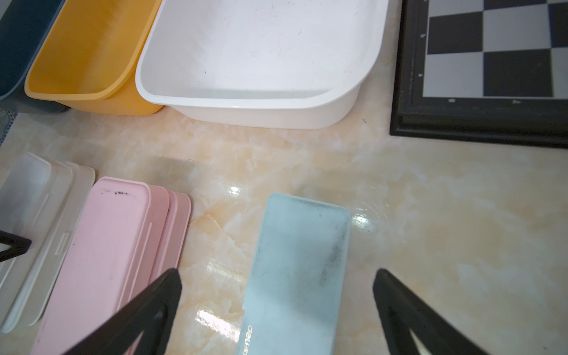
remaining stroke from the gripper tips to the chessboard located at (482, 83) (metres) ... 0.094
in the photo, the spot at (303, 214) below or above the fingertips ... above
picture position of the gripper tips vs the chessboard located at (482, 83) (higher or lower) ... lower
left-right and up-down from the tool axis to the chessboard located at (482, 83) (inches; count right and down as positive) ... (5.8, -3.0)
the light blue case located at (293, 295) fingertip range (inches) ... 1.8
